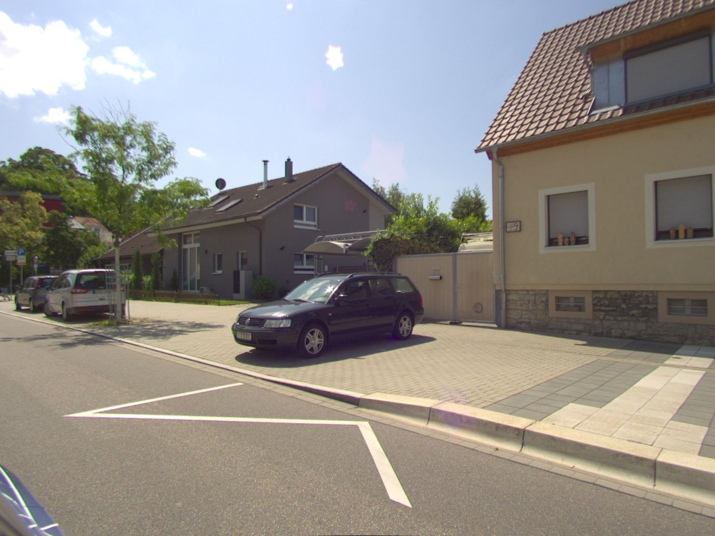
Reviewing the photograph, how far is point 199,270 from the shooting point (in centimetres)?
2919

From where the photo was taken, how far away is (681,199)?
9.43 metres

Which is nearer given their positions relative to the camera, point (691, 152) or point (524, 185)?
point (691, 152)

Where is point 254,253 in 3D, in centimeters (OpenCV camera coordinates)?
(-577, -79, 2526)

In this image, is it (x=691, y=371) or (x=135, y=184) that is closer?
(x=691, y=371)

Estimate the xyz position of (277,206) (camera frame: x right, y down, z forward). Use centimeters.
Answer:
(-450, -339, 2513)

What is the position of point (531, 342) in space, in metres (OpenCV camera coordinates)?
(4.29, 1.79, 10.93)

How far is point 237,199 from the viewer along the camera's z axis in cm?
3381

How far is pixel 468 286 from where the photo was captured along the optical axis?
12.7m

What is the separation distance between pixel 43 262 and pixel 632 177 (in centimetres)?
5482

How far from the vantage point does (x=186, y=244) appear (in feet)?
104

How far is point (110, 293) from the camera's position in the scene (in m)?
13.9

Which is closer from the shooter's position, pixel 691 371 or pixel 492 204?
pixel 691 371

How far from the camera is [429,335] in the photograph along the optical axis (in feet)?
40.1

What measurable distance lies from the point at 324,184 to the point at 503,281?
17512mm

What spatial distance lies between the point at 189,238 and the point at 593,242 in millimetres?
26645

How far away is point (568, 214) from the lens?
36.1 feet

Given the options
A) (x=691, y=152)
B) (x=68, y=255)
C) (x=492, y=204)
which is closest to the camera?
(x=691, y=152)

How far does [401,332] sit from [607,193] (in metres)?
5.73

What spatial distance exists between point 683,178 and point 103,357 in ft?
41.6

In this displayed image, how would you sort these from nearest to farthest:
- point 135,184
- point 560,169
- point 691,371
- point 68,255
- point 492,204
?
1. point 691,371
2. point 560,169
3. point 492,204
4. point 135,184
5. point 68,255

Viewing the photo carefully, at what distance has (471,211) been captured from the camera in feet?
69.1

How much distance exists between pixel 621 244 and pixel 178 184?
43.9ft
